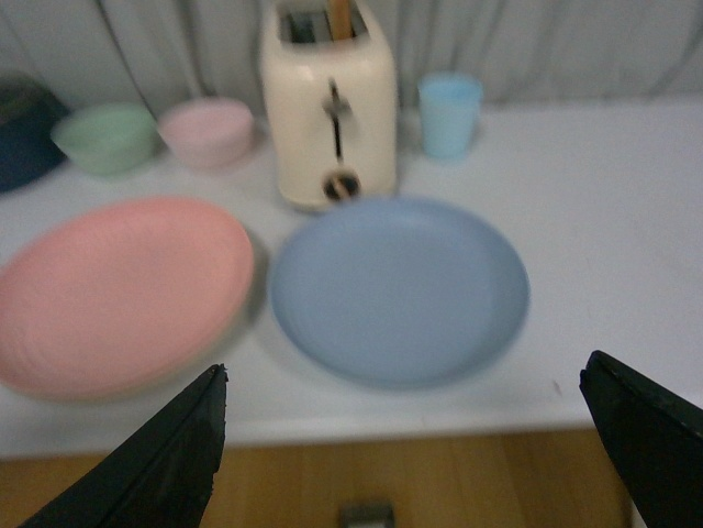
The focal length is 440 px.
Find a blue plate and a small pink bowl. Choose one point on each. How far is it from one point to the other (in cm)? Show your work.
Blue plate: pixel (401, 292), depth ~ 40.4 cm
Small pink bowl: pixel (209, 131), depth ~ 61.1 cm
Offset across the image ~ 32.6 cm
Depth offset = 61.1 - 40.4 = 20.7 cm
Total distance = sqrt(offset across the image**2 + depth offset**2) = sqrt(32.6**2 + 20.7**2) = 38.6 cm
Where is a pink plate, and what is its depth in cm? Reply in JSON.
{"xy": [133, 286], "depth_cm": 41.5}
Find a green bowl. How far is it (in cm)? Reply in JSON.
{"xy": [125, 145], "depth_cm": 54.8}
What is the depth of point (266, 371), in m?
0.357
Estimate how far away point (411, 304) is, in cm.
39.3
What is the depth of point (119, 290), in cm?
41.1
